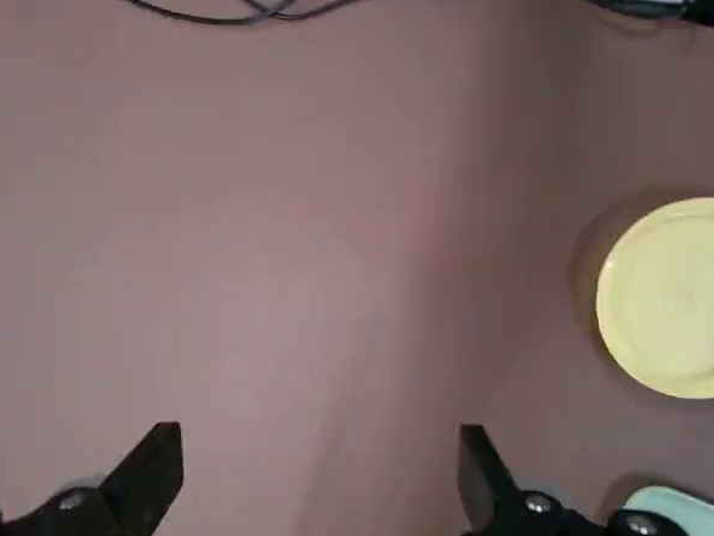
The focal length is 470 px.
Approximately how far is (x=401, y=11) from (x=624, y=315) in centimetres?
36.4

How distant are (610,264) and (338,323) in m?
0.266

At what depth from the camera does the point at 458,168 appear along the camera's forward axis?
46.2 cm

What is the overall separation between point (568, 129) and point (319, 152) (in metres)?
0.240

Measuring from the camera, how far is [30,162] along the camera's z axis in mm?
488

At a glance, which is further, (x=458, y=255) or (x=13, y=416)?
(x=13, y=416)

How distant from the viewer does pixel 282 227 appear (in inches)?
18.70

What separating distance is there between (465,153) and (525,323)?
17.7 centimetres

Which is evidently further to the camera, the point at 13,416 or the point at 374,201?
the point at 13,416

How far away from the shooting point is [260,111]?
1.544 ft

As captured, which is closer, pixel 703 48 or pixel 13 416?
pixel 703 48

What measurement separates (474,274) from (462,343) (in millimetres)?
70

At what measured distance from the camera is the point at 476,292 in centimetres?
46.7

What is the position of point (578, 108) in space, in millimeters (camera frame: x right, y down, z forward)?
(211, -151, 453)

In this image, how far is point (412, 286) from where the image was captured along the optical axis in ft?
1.542

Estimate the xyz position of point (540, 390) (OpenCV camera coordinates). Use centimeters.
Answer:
(18.3, 12.2, 46.8)

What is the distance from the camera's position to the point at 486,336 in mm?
468

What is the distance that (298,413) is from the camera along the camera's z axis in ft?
1.585

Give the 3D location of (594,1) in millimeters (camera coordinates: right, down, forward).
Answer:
(222, -249, 447)

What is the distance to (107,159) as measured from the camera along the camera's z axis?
0.483 meters

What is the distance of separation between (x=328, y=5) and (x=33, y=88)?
1.039ft
